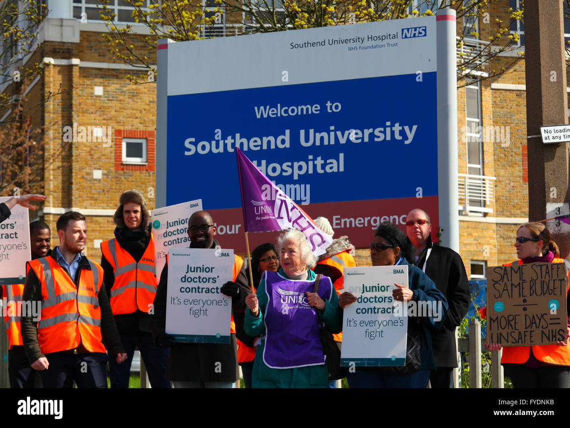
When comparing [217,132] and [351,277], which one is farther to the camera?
[217,132]

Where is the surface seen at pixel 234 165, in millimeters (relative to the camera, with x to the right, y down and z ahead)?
(-562, -535, 10289)

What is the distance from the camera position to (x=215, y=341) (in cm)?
708

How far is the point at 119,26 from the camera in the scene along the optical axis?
27.6 m

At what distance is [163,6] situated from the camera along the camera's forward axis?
18.0 metres

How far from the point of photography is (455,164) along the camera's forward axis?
9.37m

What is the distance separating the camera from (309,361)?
641cm

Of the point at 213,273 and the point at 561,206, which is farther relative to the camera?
the point at 561,206

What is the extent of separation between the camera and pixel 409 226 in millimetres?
7343

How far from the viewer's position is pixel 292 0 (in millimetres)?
16609

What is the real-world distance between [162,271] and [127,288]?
70 cm

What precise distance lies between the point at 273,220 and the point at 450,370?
6.49 feet

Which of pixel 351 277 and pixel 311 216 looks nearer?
pixel 351 277

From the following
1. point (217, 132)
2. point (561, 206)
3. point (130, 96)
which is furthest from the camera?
point (130, 96)

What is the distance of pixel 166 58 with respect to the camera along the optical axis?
10.8m

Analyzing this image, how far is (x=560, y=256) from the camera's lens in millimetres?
8404

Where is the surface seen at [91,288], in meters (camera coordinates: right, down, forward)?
(-1.51, 0.59, 7.24)

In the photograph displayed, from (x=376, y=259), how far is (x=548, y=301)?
126 centimetres

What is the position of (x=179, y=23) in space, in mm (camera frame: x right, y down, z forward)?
(-2061, -3725, 18064)

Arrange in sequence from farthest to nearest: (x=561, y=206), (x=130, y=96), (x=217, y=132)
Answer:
(x=130, y=96), (x=217, y=132), (x=561, y=206)

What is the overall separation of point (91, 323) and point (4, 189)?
64.6ft

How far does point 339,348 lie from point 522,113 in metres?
23.6

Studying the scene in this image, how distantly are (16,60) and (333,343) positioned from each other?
14.6 meters
